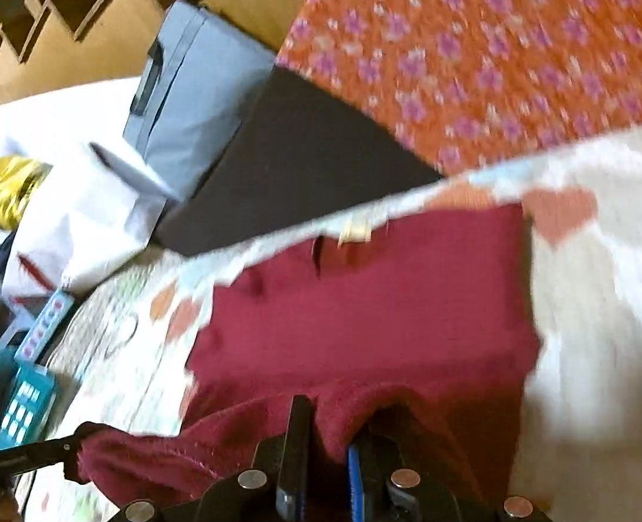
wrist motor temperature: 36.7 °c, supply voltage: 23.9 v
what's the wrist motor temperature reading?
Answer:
36.7 °c
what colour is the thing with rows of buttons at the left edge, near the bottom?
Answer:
teal
Tell me the distance from the camera to the orange flowered cloth at pixel 522,44. No need to be exact. Use a full sentence.
Answer:
The orange flowered cloth at pixel 522,44 sits 33 centimetres from the camera.
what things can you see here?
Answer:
a garment, patterned sheet, floral cloth, grey bag, white bag, calculator-like thing, gripper
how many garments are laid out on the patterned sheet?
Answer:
just one
Point 88,44 is how far from the camera? No need to be exact. Use a full sentence.
Answer:
The range from the camera to point 88,44 is 62 centimetres.
